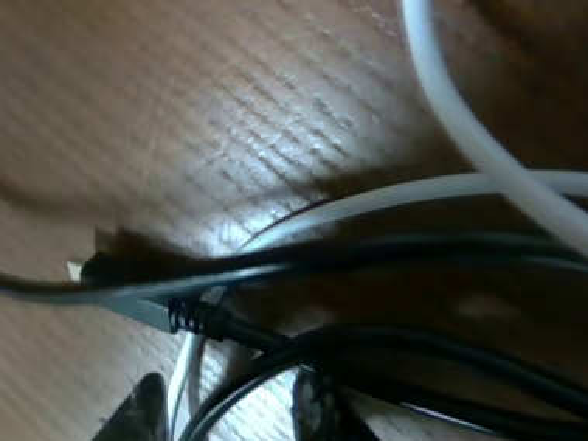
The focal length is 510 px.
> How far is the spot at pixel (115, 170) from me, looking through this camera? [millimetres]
96
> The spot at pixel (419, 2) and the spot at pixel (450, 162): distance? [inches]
0.9
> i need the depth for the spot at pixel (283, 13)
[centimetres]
7.7
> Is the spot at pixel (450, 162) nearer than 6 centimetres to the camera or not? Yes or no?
No.
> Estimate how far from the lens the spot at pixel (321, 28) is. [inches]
3.0
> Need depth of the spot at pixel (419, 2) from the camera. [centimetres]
7.1
